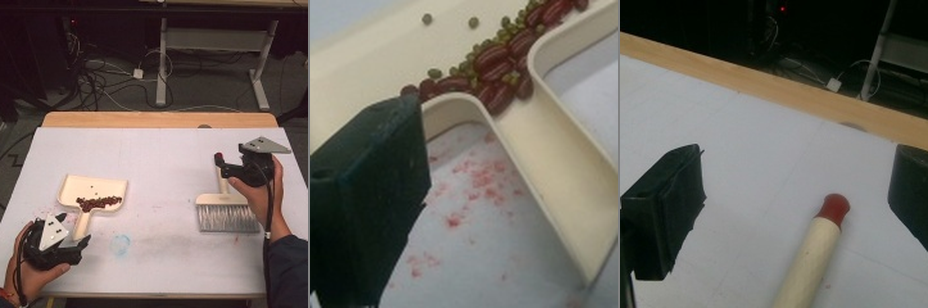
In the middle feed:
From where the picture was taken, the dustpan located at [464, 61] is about 19.7cm away.
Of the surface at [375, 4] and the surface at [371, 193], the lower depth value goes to the surface at [371, 193].
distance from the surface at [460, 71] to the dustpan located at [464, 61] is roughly 0.5cm
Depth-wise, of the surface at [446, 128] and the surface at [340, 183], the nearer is the surface at [340, 183].
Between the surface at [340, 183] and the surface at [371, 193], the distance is 0.9cm.
